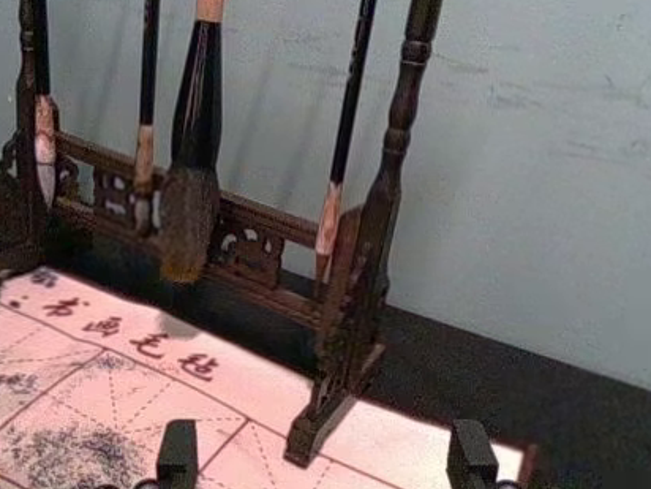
Work out how far the surface at (356, 443) is from the surface at (150, 3). Measure in inches.
Answer:
9.9 in
What's the range from the camera to the surface at (356, 443) (inches)?
Answer:
13.0 in
Find the distance between the surface at (304, 456) and the camera. Measure in inches.
Answer:
12.2 in
Guess how far the surface at (150, 3) is from the lens. Measure in inches.
Answer:
12.2 in
